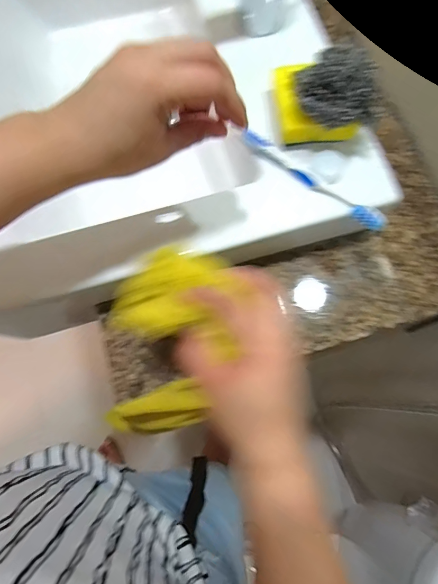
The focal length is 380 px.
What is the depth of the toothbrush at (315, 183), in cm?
37.9
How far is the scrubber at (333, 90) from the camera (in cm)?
33.9
